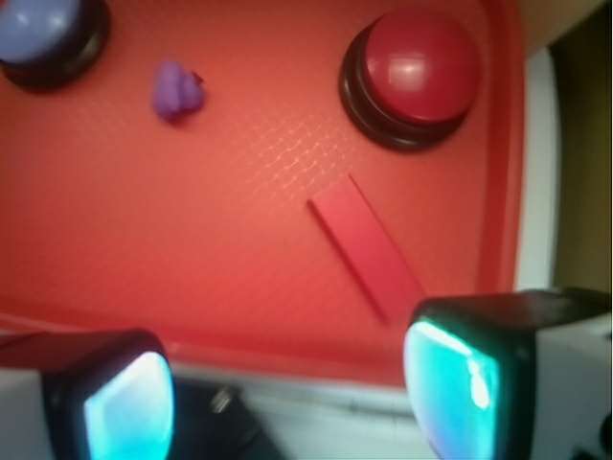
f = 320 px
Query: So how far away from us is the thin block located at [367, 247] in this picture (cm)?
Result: 19.4
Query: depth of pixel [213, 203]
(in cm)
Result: 19.7
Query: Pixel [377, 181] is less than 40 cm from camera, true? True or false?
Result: true
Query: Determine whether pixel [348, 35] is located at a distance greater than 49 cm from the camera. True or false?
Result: false
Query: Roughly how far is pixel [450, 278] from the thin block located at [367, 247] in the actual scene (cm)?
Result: 6.1
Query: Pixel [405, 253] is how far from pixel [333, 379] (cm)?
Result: 8.9
